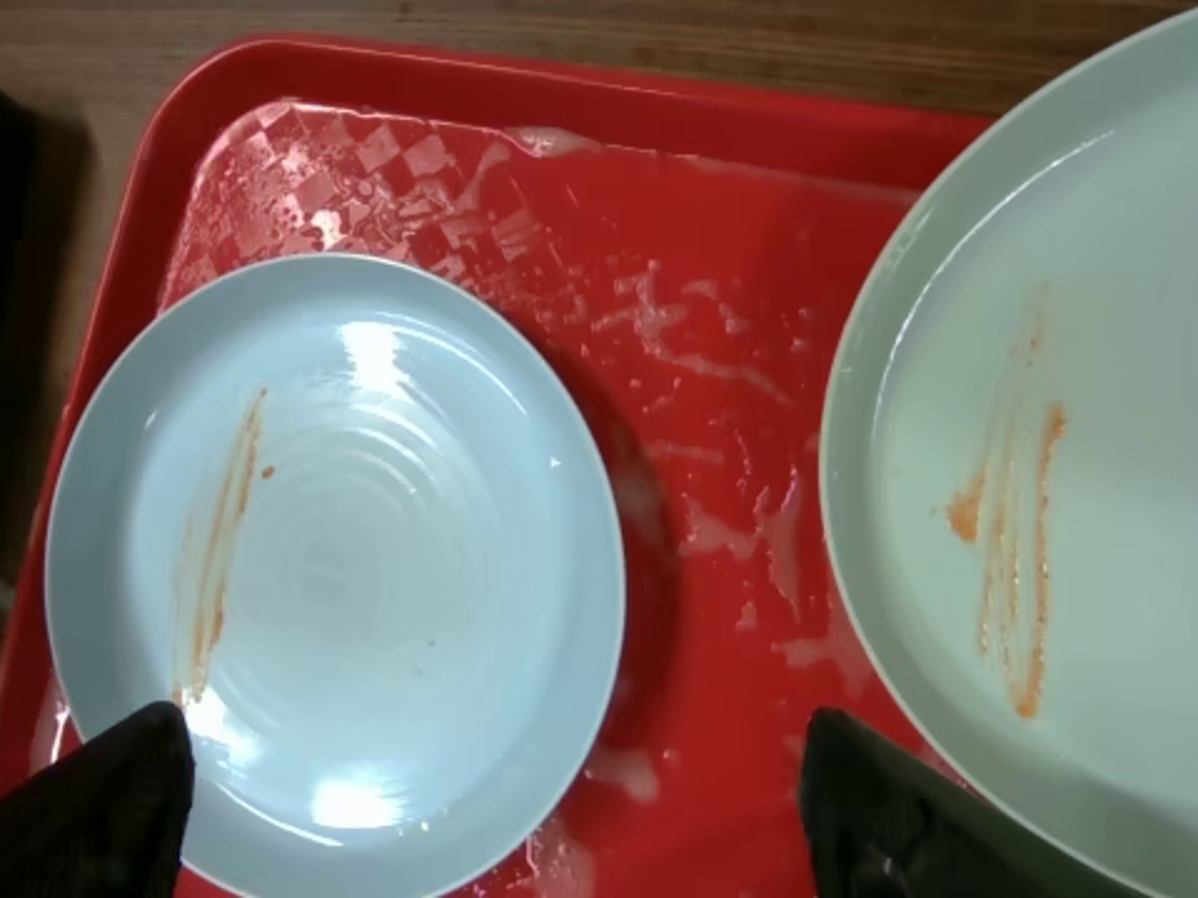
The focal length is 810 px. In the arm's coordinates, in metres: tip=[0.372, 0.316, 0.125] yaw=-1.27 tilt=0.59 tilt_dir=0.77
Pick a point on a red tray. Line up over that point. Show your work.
Red tray: at (665, 213)
Going straight down, the gripper lands at: (625, 625)
Error right in the picture: about 0.010 m
Error up in the picture: about 0.110 m
Picture right, in the arm's axes = (cos(yaw), sin(yaw)) = (cos(-1.27), sin(-1.27)) = (0.296, -0.955)
Picture up, in the arm's axes = (-sin(yaw), cos(yaw)) = (0.955, 0.296)
Move = error right * picture right + error up * picture up = 0.010 * (0.296, -0.955) + 0.110 * (0.955, 0.296) = (0.108, 0.023) m
Goal = tip + move = (0.372, 0.316) + (0.108, 0.023) = (0.480, 0.339) m
Length of the move = sqrt(0.108^2 + 0.023^2) = 0.110 m
Already lined up (within 0.02 m)? 0.110 >= 0.02, so no
